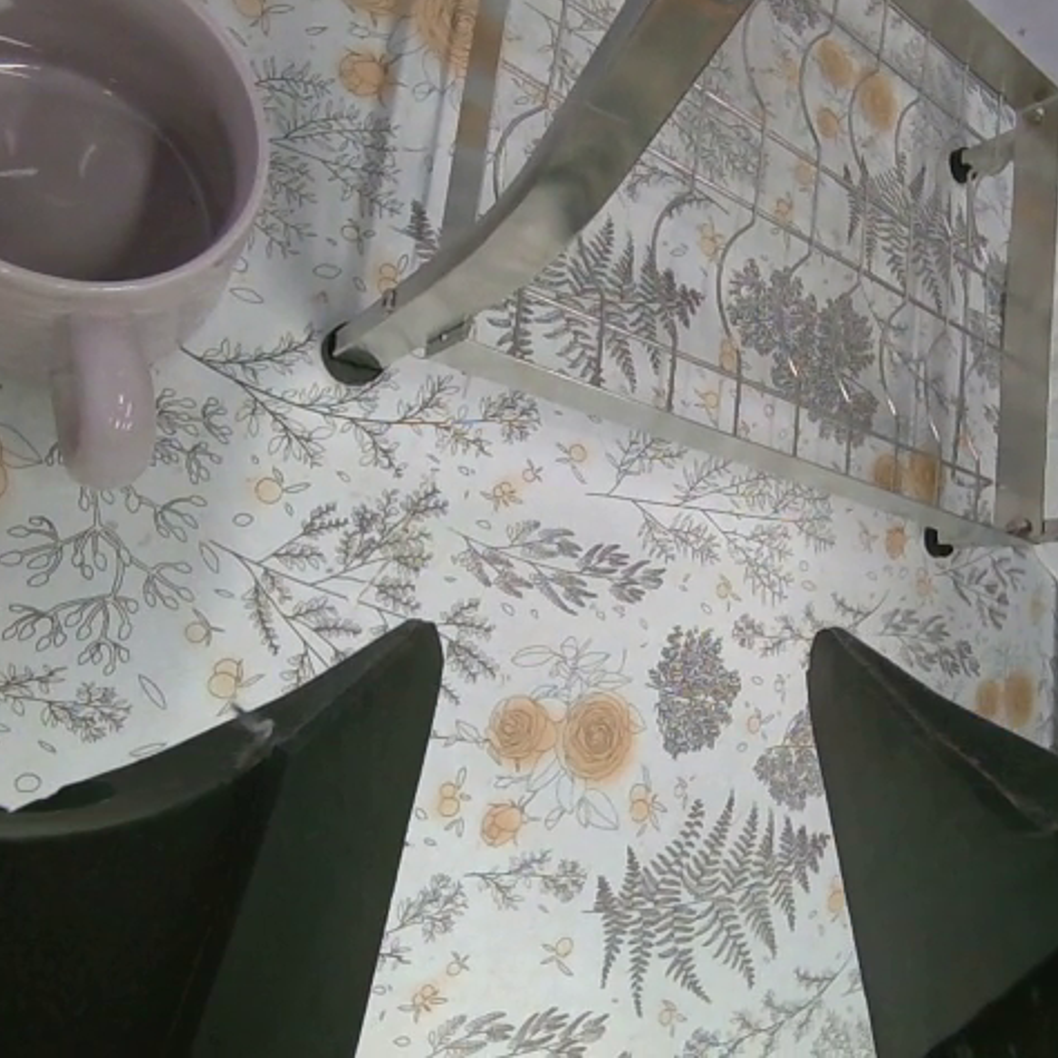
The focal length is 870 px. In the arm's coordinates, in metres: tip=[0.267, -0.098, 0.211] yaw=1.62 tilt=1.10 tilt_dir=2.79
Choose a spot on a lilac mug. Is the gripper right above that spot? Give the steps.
Lilac mug: at (90, 148)
Where the gripper would land: (272, 626)
Offset right in the image: about -0.066 m
Offset up in the image: about 0.152 m
Image right, in the arm's axes = (cos(yaw), sin(yaw)) = (cos(1.62), sin(1.62)) = (-0.049, 0.999)
Image up, in the arm's axes = (-sin(yaw), cos(yaw)) = (-0.999, -0.049)
Move = offset right * image right + offset up * image up = -0.066 * (-0.049, 0.999) + 0.152 * (-0.999, -0.049) = (-0.149, -0.073) m
Goal = tip + move = (0.267, -0.098) + (-0.149, -0.073) = (0.118, -0.171) m
Length of the move = sqrt((-0.149)^2 + (-0.073)^2) = 0.166 m
Lined up (within 0.02 m)? 0.166 >= 0.02, so no
